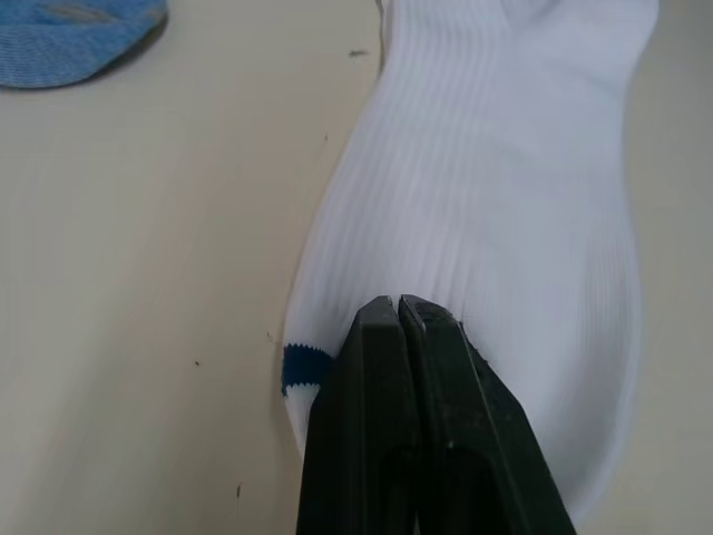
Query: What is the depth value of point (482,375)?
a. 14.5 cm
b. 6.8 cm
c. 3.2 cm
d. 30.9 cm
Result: b
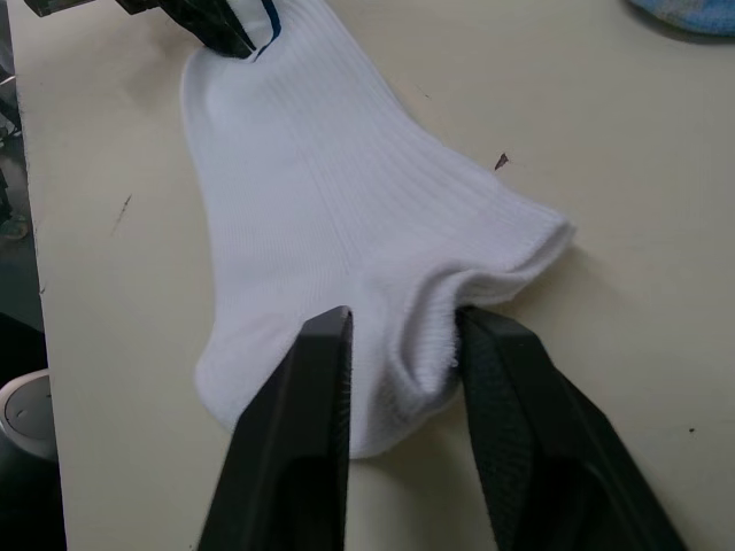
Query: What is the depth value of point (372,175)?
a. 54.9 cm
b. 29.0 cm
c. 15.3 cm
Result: c
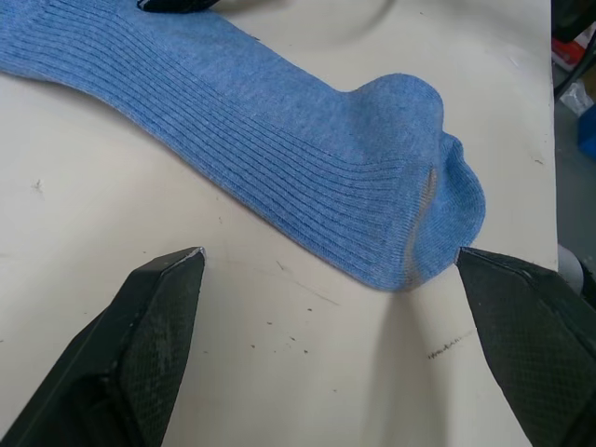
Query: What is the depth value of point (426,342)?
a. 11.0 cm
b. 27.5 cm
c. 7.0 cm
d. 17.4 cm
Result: a
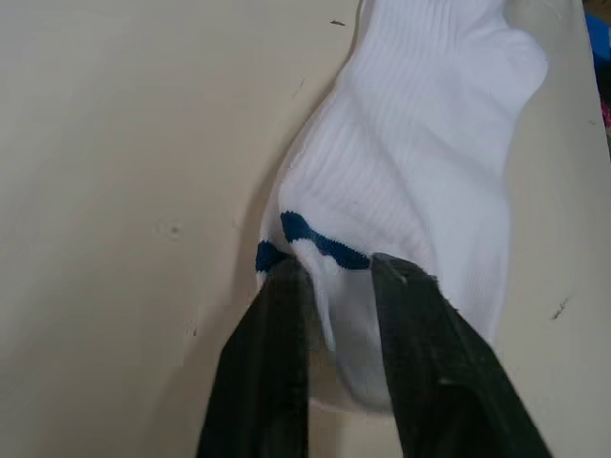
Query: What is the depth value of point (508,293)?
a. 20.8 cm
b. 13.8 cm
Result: b
